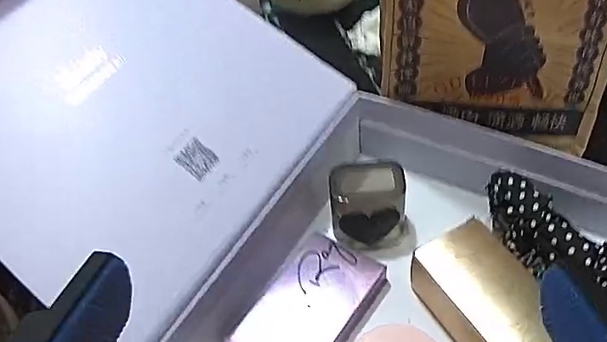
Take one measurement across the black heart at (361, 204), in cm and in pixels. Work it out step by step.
Actual size ≈ 4.3 cm
Endpoints: (330, 204), (405, 204)
Size in the image = 405 - 330 = 75 px
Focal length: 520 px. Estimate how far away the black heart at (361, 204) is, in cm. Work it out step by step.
Depth = focal length * actual size / size in the image = 520 * 4.3 / 75 = 29.8 cm
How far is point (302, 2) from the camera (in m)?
0.49
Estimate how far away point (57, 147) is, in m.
0.25
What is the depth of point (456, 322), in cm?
24.9
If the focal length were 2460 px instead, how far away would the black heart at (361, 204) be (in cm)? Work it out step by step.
Depth = focal length * actual size / size in the image = 2460 * 4.3 / 75 = 141.0 cm
